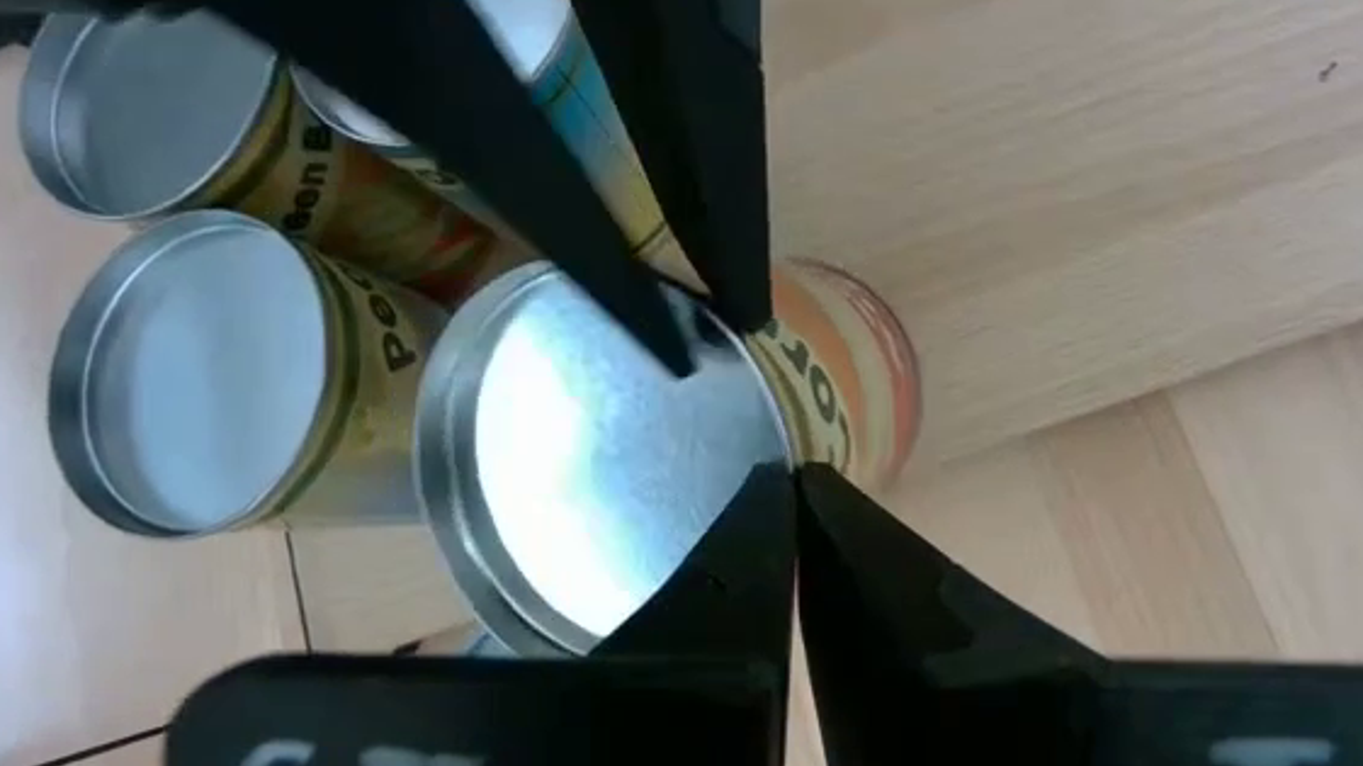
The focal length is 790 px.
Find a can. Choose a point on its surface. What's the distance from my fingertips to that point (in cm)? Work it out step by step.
Where the fingertips would meet: at (787, 494), depth ~ 11.0 cm
Can: at (239, 356), depth ~ 16.3 cm
Ahead = object depth - fingertip depth = 16.3 - 11.0 = 5.3 cm
Right of the fingertips ~ -10.9 cm
Down from the fingertips ~ -1.9 cm
Distance = sqrt(ahead**2 + right**2 + down**2) = sqrt(5.3**2 + (-10.9)**2 + (-1.9)**2) = 12.3 cm
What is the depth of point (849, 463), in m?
0.139
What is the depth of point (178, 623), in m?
0.309
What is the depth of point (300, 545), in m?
0.254
